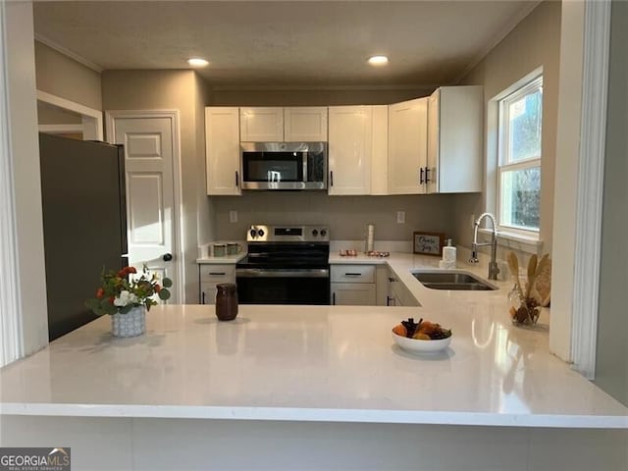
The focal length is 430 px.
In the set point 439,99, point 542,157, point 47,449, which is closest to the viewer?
point 47,449

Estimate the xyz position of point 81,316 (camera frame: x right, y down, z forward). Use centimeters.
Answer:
(-89, 31, 165)

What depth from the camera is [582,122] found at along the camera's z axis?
112cm

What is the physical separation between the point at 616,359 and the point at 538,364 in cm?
19

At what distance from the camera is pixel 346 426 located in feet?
4.19

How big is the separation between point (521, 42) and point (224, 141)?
7.88 feet

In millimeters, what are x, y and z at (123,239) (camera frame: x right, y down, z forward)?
(-874, 20, 1954)

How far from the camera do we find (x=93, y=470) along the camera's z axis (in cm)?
127

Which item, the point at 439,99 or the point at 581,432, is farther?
the point at 439,99

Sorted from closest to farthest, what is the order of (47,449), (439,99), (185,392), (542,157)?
(185,392)
(47,449)
(542,157)
(439,99)

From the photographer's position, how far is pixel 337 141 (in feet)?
12.4

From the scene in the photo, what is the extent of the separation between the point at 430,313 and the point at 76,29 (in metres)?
2.69

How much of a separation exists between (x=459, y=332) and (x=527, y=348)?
238 mm

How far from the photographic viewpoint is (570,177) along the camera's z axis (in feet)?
3.81

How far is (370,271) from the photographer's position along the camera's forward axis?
3.57 m

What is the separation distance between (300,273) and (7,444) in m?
2.39

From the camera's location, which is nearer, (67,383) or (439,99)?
(67,383)

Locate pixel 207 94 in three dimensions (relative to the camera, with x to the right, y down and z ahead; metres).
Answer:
(-0.96, -1.27, 3.85)

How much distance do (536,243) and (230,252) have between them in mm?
2505

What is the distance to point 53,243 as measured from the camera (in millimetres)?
1477

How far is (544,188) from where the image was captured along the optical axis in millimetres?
2170

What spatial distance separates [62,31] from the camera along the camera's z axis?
2686 mm

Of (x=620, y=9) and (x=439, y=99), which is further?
(x=439, y=99)
